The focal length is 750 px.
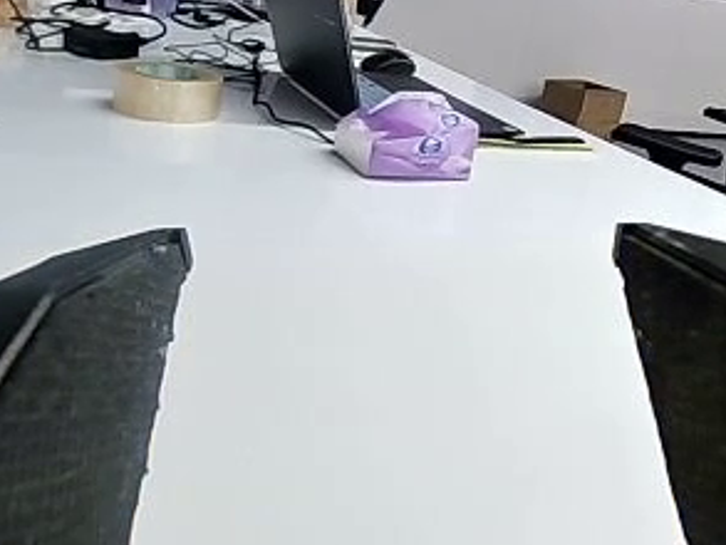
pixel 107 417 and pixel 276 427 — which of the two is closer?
pixel 107 417

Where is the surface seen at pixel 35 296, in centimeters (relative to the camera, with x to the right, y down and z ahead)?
(-3.0, 0.2, 7.1)

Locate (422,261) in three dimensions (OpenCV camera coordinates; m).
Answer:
(0.044, -0.009, 0.548)

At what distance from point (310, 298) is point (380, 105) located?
0.306 m

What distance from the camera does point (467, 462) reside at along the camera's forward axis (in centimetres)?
34.9

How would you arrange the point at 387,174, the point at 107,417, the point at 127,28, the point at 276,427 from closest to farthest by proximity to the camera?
1. the point at 107,417
2. the point at 276,427
3. the point at 387,174
4. the point at 127,28

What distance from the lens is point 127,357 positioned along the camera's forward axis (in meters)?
0.084

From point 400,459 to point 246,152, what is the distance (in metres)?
0.446

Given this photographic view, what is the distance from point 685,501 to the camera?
83 mm

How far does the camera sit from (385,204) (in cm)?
64.6

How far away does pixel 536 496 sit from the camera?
13.15 inches

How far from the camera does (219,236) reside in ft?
1.741

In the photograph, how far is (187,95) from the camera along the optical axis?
77.2 cm

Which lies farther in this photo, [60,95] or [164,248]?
[60,95]

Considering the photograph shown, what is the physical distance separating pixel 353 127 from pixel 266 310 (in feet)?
1.050

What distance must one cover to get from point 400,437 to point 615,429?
116 millimetres

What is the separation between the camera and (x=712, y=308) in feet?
0.243
